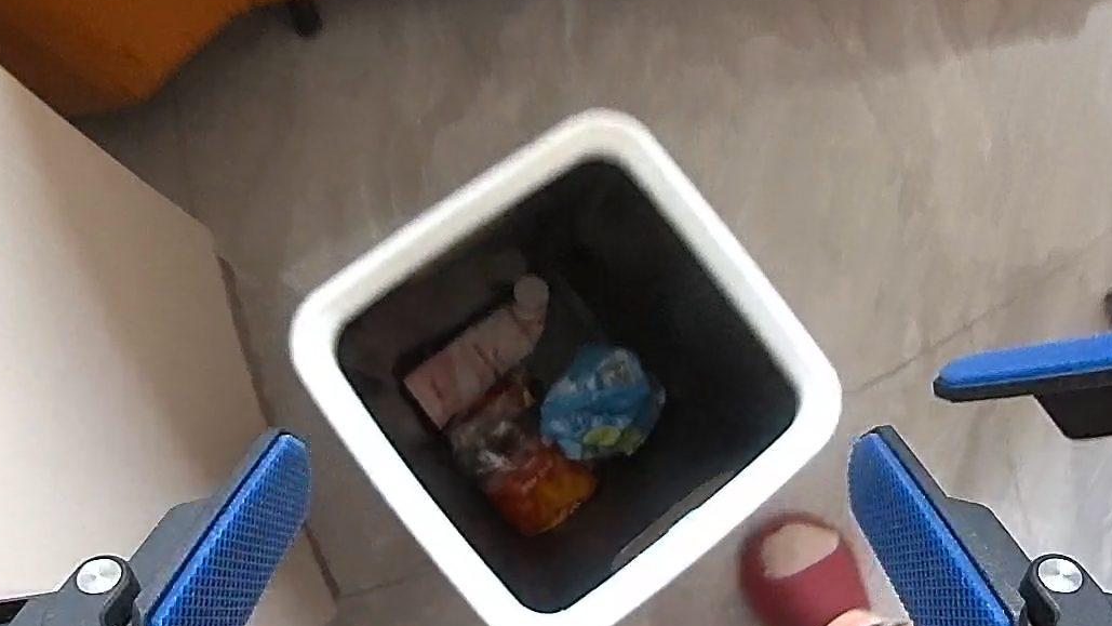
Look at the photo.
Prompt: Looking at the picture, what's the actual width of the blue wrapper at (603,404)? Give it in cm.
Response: 8.0 cm

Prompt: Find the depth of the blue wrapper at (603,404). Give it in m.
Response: 0.476 m

